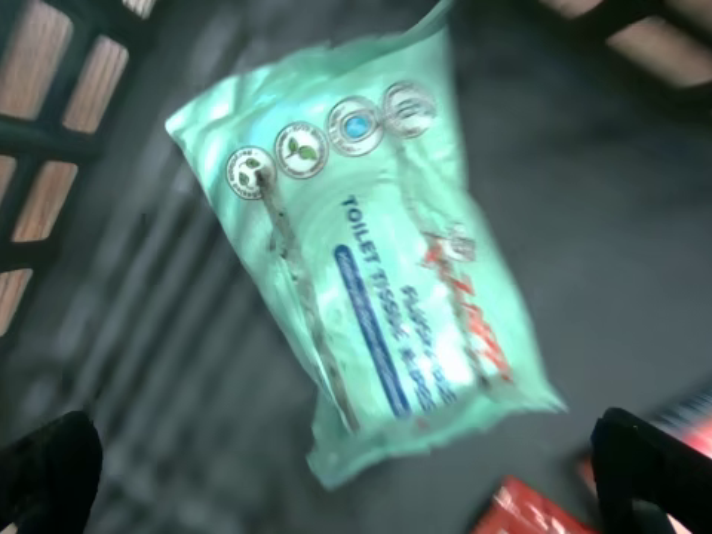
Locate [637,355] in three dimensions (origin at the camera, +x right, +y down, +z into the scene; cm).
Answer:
(10.3, 3.3, 17.8)

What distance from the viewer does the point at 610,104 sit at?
0.158 metres

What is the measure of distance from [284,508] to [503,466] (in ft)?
0.281

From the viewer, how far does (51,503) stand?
0.081m

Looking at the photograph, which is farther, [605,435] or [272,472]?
[272,472]

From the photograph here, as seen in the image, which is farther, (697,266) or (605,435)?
(697,266)

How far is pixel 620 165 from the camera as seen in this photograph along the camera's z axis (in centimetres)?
16.3

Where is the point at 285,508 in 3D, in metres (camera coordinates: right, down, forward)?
(-0.027, 0.093, 0.184)

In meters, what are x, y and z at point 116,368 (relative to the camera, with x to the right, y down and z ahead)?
(-0.091, 0.039, 0.181)

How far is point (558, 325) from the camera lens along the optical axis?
175 mm

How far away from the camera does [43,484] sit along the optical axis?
78 millimetres

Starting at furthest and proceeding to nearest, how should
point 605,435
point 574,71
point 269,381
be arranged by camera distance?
point 269,381
point 574,71
point 605,435

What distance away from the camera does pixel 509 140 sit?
0.531ft

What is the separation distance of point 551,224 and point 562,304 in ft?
0.097

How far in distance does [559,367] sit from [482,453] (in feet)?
0.142

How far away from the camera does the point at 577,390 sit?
18.0 cm

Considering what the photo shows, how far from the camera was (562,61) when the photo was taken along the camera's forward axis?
157 mm

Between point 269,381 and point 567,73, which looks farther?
point 269,381

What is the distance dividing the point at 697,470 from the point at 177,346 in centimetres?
16.0

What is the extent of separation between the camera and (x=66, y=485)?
0.273 ft

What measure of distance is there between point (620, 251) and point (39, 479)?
0.176 meters

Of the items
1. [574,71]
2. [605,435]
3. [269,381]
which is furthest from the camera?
[269,381]

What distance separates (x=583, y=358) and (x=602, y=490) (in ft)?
0.314
